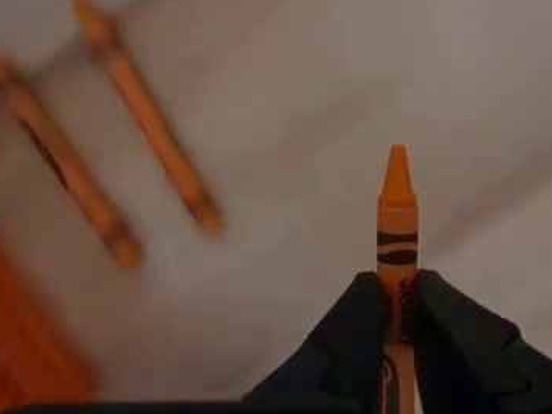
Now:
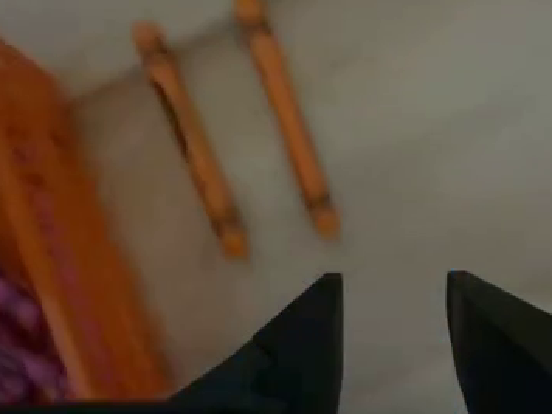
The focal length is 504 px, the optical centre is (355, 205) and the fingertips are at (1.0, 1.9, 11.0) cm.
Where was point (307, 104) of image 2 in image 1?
[173, 115]
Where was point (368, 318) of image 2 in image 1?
[265, 301]
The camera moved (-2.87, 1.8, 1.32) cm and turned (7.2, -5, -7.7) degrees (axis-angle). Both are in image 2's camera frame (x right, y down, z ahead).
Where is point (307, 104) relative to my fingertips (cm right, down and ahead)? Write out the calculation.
In image 1: (173, 115)
Lens distortion: small
With the camera's turn undone = (173, 115) rotated by (-7.2, 5, 7.7) degrees = (233, 161)
Parallax in x = 233 - 307 = -74 px
Pixels from centre = 233 - 355 = -122 px
Depth = (focal length * move right - pixels from centre * move ahead) / parallax = (504 * (-2.87) - (-122) * 1.32) / (-74) = (-1446.48 - (-161.04)) / (-74) = -1285.44 / (-74) = 17.4 cm
Right of the camera = (x - centre x) * depth / focal length = (307 - 355) * 17.4 / 504 = -1.7 cm
Down from the camera = (y - centre y) * depth / focal length = (104 - 205) * 17.4 / 504 = -3.5 cm
Offset = (right, down, depth) - fingertips = (-1.7, -3.5, 17.4) - (1.0, 1.9, 11.0) = (-2.7, -5.4, 6.4) cm
Between the fingers? no
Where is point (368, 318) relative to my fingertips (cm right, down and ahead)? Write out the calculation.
In image 1: (265, 301)
Lens distortion: small
With the camera's turn undone = (265, 301) rotated by (-7.2, 5, 7.7) degrees = (291, 356)
Parallax in x = 291 - 368 = -77 px
Pixels from centre = 291 - 355 = -64 px
Depth = (focal length * move right - pixels from centre * move ahead) / parallax = (504 * (-2.87) - (-64) * 1.32) / (-77) = (-1446.48 - (-84.48)) / (-77) = -1362 / (-77) = 17.7 cm
Right of the camera = (x - centre x) * depth / focal length = (368 - 355) * 17.7 / 504 = 0.5 cm
Down from the camera = (y - centre y) * depth / focal length = (318 - 205) * 17.7 / 504 = 4.0 cm
Offset = (right, down, depth) - fingertips = (0.5, 4.0, 17.7) - (1.0, 1.9, 11.0) = (-0.5, 2.1, 6.7) cm
Between the fingers? no
